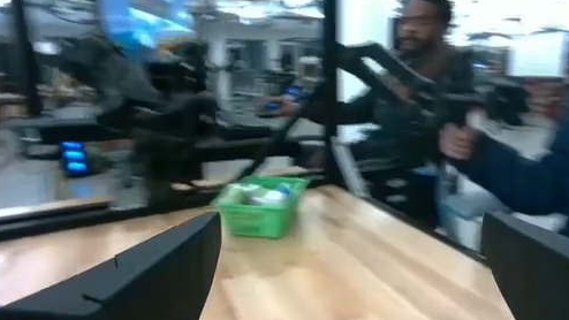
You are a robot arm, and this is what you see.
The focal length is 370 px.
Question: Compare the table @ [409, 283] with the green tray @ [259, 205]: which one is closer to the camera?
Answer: That's the table.

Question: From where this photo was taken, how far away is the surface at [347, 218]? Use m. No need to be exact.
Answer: 0.65 m from the camera.

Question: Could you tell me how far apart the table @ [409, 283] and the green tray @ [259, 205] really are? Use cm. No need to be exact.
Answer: I'd say 25 cm.

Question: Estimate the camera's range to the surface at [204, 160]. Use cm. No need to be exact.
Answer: Roughly 103 cm.

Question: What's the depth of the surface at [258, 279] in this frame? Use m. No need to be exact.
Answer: Approximately 0.48 m.

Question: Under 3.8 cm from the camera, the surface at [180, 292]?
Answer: no

